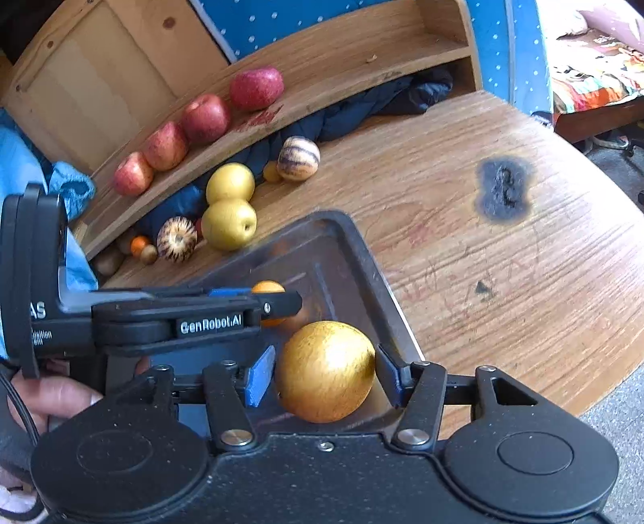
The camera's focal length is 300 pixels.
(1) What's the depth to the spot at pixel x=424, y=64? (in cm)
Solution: Roughly 27.3cm from the viewpoint.
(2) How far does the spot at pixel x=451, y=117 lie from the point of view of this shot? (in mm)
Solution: 292mm or so.
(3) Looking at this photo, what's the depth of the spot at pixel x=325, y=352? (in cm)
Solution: Somewhere near 12.1cm.
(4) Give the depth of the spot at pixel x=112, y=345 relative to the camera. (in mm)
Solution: About 99mm from the camera.
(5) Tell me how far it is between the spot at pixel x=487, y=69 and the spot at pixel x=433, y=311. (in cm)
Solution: Roughly 44.3cm in a straight line.
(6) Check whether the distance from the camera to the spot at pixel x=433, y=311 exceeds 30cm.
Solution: no
